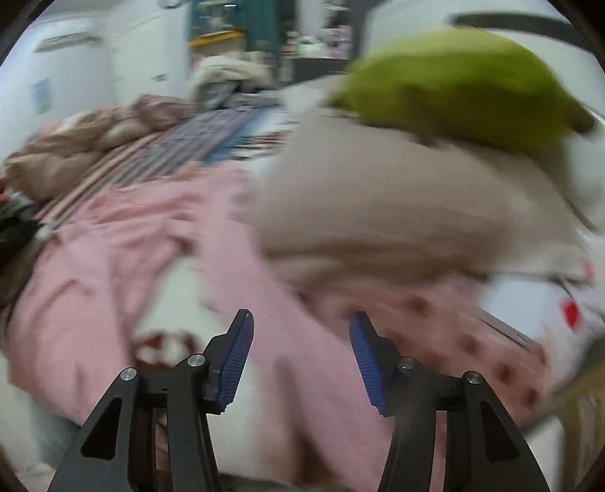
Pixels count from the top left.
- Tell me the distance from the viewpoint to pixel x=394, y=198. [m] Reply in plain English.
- Looking through the camera, pixel x=394, y=198 is about 0.181 m away.
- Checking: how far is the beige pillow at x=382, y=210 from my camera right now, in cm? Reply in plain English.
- The z-distance from the camera to the beige pillow at x=382, y=210 is 18.2 cm.
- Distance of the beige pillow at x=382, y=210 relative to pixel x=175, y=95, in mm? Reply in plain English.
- The straight-line distance between pixel x=175, y=95 and the beige pillow at x=382, y=210 is 3436 mm.
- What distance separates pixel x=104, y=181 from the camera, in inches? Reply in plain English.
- The distance from the camera to pixel x=104, y=181 is 20.5 in.
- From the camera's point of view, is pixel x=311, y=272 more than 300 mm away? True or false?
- False
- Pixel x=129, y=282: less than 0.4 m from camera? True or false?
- True
